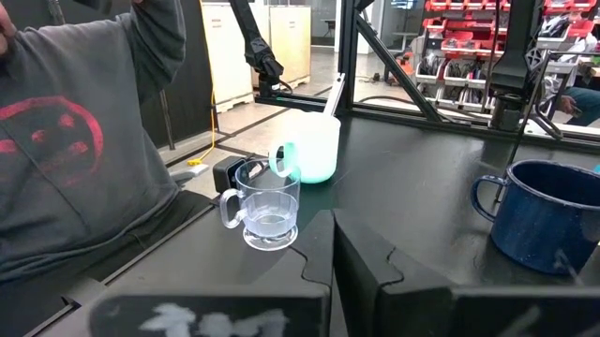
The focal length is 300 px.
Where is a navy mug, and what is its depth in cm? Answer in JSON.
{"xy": [547, 218], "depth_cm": 29.3}
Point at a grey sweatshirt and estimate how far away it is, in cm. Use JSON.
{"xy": [86, 183], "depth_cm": 62.8}
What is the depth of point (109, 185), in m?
0.668
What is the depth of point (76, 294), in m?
0.294
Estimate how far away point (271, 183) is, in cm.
36.9
